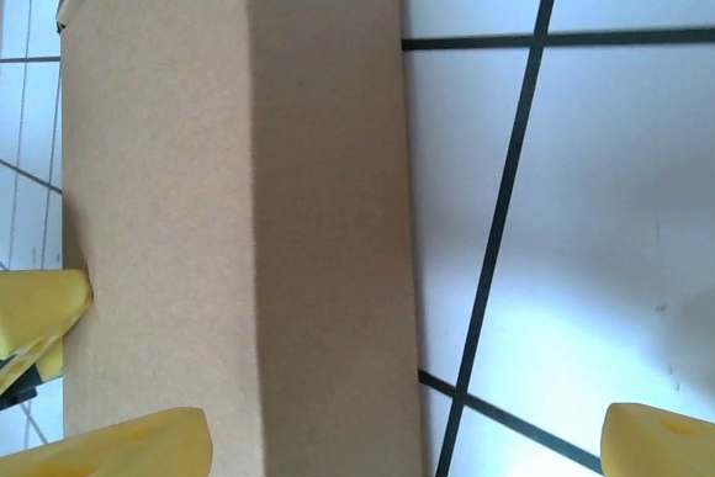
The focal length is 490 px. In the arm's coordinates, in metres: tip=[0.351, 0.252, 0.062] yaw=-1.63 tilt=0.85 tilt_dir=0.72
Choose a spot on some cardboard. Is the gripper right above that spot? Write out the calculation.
Cardboard: pixel (237, 154)
Spot straight below the gripper: (517, 391)
Offset right in the image ≈ -0.045 m
Offset up in the image ≈ 0.061 m
Image right, in the arm's axes = (cos(yaw), sin(yaw)) = (cos(-1.63), sin(-1.63)) = (-0.059, -0.998)
Image up, in the arm's axes = (-sin(yaw), cos(yaw)) = (0.998, -0.059)
Move = offset right * image right + offset up * image up = -0.045 * (-0.059, -0.998) + 0.061 * (0.998, -0.059) = (0.064, 0.041) m
Target = tip + move = (0.351, 0.252) + (0.064, 0.041) = (0.415, 0.293) m
Length of the move = sqrt(0.064^2 + 0.041^2) = 0.076 m
Lined up (within 0.02 m)? 0.076 >= 0.02, so no
